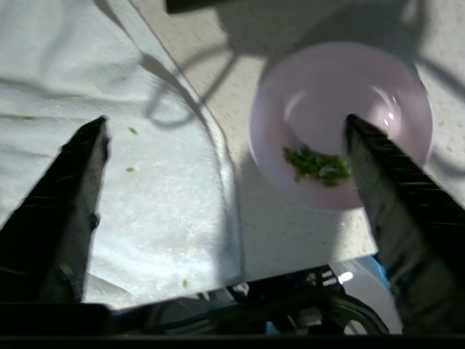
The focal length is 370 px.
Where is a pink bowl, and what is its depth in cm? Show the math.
Location: (325, 90)
Opposite edges: (262, 172), (414, 71)
Apparent span = √((414 - 262)² + (172 - 71)²) = 182 px
Real span ≈ 12.5 cm
Depth = focal length × real span / apparent span = 370 × 12.5 / 182 = 25.4 cm
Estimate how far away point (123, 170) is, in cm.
36.7
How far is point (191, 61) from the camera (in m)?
0.31
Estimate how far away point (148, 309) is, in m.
0.42
